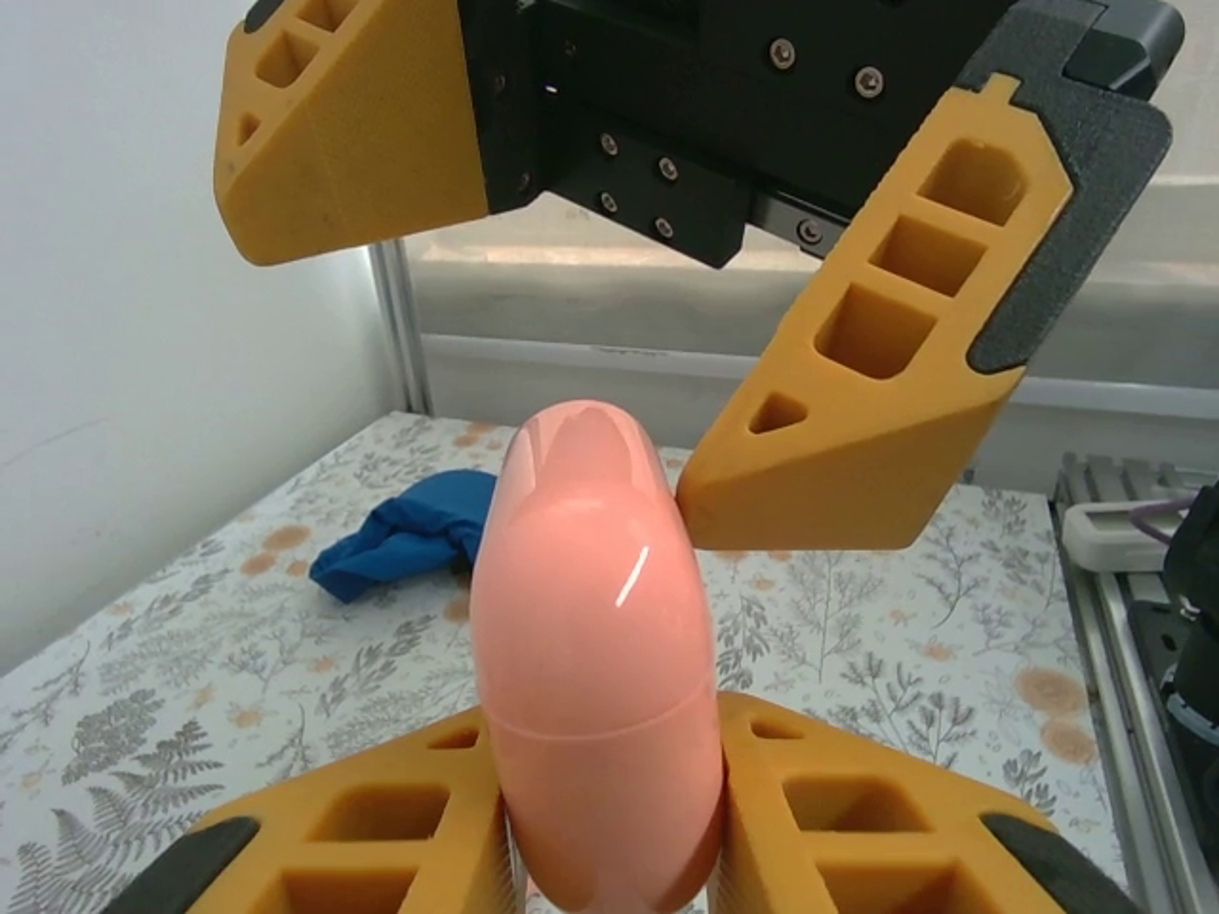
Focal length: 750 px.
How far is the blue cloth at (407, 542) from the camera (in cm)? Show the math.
Real size ≈ 6.4 cm
Endpoints: (393, 499), (418, 573)
Size in the image = √((418 - 393)² + (573 - 499)²) = 78 px
Depth = focal length · real size / size in the image = 750 · 6.4 / 78 = 61.5 cm
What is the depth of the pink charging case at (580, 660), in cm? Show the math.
Real size ≈ 2.0 cm
Endpoints: (476, 671), (713, 648)
Size in the image = √((713 - 476)² + (671 - 648)²) = 238 px
Depth = focal length · real size / size in the image = 750 · 2.0 / 238 = 6.3 cm
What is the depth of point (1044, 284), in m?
0.08
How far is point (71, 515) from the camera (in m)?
0.61
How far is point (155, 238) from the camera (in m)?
0.64
